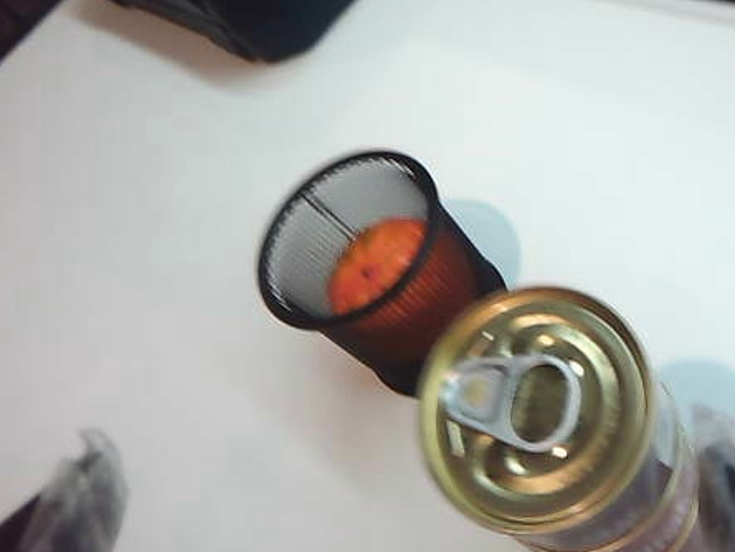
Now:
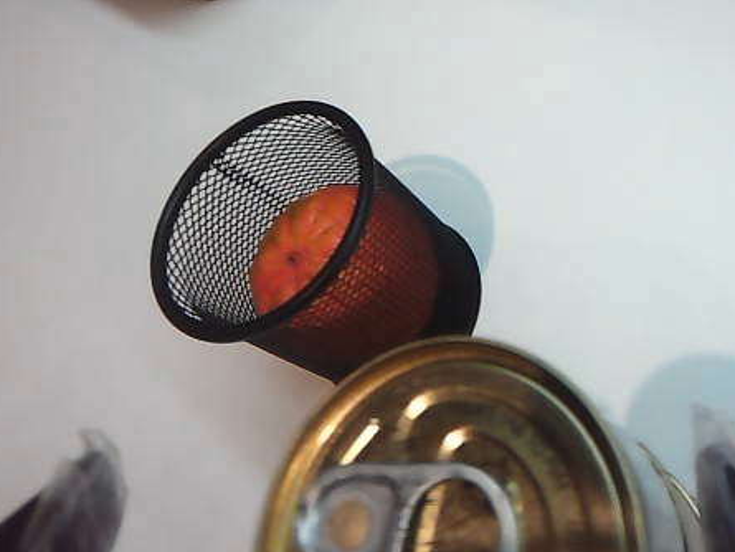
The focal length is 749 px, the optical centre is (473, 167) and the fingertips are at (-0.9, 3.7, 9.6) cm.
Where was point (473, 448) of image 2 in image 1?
[555, 349]
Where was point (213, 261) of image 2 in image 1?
[299, 271]
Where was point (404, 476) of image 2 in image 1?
[510, 363]
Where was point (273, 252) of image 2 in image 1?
[349, 266]
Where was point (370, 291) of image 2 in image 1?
[426, 302]
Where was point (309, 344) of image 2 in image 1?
[375, 342]
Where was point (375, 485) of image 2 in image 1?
[491, 369]
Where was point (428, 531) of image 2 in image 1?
[526, 394]
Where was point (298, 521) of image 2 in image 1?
[442, 391]
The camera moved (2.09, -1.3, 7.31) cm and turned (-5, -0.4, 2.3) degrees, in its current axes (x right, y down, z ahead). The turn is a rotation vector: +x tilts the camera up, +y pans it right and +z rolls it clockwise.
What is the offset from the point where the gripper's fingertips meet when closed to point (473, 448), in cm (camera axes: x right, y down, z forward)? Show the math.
Same point in image 1: (555, 349)
Lens distortion: small
With the camera's turn undone = (555, 349) rotated by (5, 0.4, -2.3) degrees = (565, 278)
Disparity in y = 278 - 448 = -170 px
Pixels from centre = 278 - 167 = 111 px
Depth = (focal length × move down - pixels from centre × move ahead) / disparity = (749 × (-1.3) - 111 × 7.31) / (-170) = (-973.7 - 811.41) / (-170) = -1785.11 / (-170) = 10.5 cm
Right of the camera = (x - centre x) × depth / focal length = (473 - 473) × 10.5 / 749 = 0.0 cm
Down from the camera = (y - centre y) × depth / focal length = (448 - 167) × 10.5 / 749 = 3.9 cm
Offset = (right, down, depth) - fingertips = (0.0, 3.9, 10.5) - (-0.9, 3.7, 9.6) = (0.9, 0.2, 0.9) cm
Between the fingers? maybe
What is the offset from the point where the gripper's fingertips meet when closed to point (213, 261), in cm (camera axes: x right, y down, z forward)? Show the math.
Same point in image 1: (299, 271)
Lens distortion: small
With the camera's turn undone = (299, 271) rotated by (5, 0.4, -2.3) degrees = (309, 212)
Disparity in x = 309 - 213 = 96 px
Pixels from centre = 309 - 473 = -164 px
Depth = (focal length × move right - pixels from centre × move ahead) / disparity = (749 × 2.09 - (-164) × 7.31) / 96 = (1565.41 - (-1198.84)) / 96 = 2764.25 / 96 = 28.8 cm
Right of the camera = (x - centre x) × depth / focal length = (213 - 473) × 28.8 / 749 = -10.0 cm
Down from the camera = (y - centre y) × depth / focal length = (261 - 167) × 28.8 / 749 = 3.6 cm
Offset = (right, down, depth) - fingertips = (-10.0, 3.6, 28.8) - (-0.9, 3.7, 9.6) = (-9.1, -0.1, 19.2) cm
Between the fingers? no
